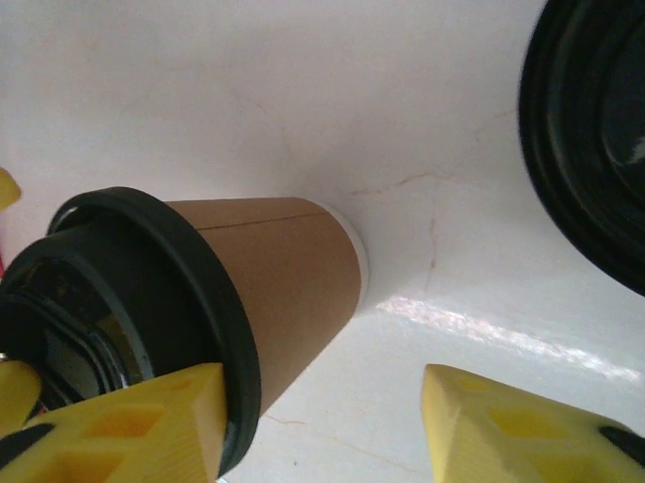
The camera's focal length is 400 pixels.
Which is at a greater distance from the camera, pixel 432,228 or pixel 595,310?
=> pixel 432,228
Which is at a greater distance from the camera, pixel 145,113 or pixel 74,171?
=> pixel 74,171
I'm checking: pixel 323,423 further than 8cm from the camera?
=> yes
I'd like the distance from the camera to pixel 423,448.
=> 17.7cm
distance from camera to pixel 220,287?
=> 9.1cm
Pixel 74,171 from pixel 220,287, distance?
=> 27.1cm
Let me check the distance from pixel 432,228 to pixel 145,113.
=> 18.3cm
